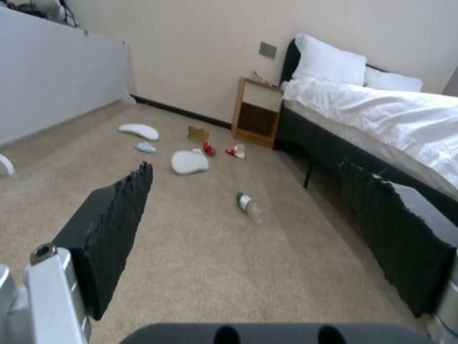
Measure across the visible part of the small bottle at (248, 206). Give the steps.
True span: about 16.8 cm
Endpoints: (237, 193), (261, 221)
Span in the image = sqrt((261 - 237)^2 + (221 - 193)^2) = 37 px
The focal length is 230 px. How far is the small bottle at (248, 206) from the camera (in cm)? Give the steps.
Distance from the camera = focal length * true span / span in the image = 230 * 16.8 / 37 = 104.4 cm
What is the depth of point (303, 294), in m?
0.772
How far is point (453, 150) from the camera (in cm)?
70.4
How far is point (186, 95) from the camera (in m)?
2.497
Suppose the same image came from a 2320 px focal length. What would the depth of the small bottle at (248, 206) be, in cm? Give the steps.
Distance from the camera = focal length * true span / span in the image = 2320 * 16.8 / 37 = 1053.4 cm
